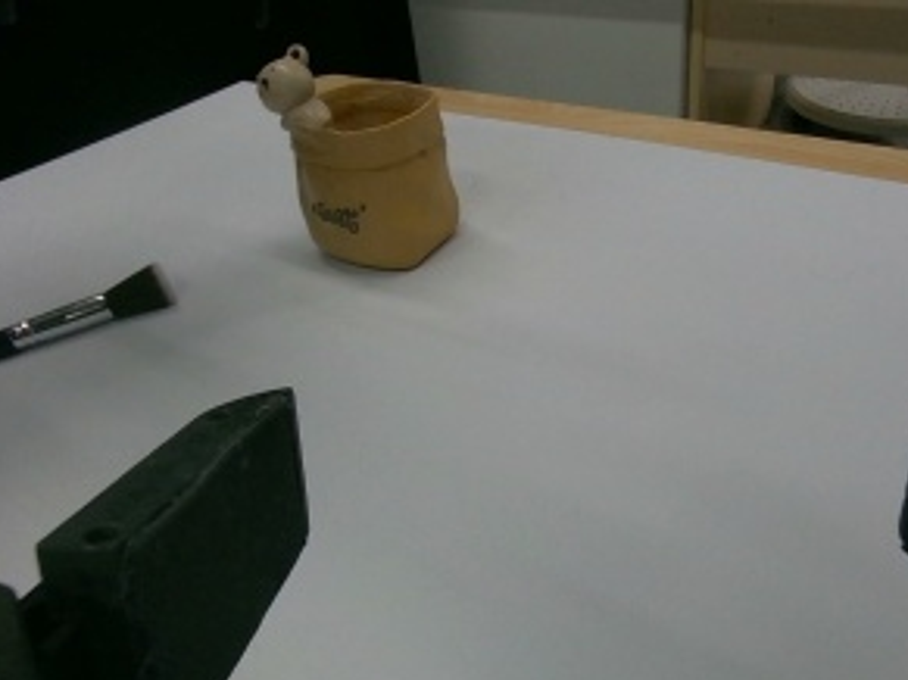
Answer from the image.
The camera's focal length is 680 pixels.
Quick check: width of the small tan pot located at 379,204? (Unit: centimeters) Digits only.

7.6

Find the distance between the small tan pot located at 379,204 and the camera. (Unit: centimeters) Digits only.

33.2

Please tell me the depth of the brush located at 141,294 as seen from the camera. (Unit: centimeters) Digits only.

34.8

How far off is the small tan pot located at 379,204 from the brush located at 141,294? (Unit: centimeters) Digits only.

13.4

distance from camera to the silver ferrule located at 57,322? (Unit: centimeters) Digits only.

33.7

